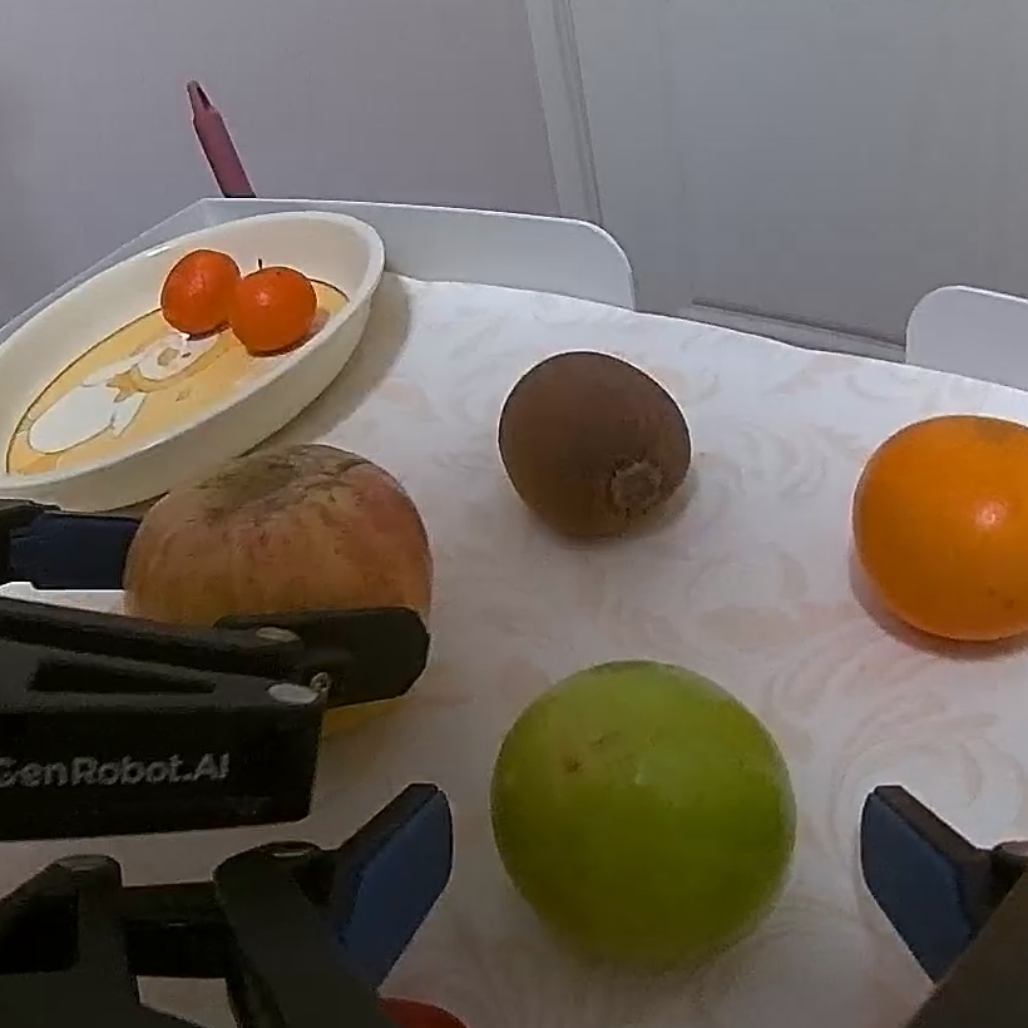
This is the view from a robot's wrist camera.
To bring the camera into contact with one of the kiwi or the green fruit at pixel (639, 792), which needs less travel?
the green fruit

Sweeping a ruler's edge bottom-to-top across the picture, which object does it meet first, the green fruit at pixel (639, 792) or the kiwi?
the green fruit

If the image is read out row by row starting from the top, is the green fruit at pixel (639, 792) reached before the kiwi?
no

For the kiwi and the green fruit at pixel (639, 792) to be equally far from the camera by moving only the green fruit at pixel (639, 792), should the green fruit at pixel (639, 792) go toward the camera or away from the camera?
away from the camera

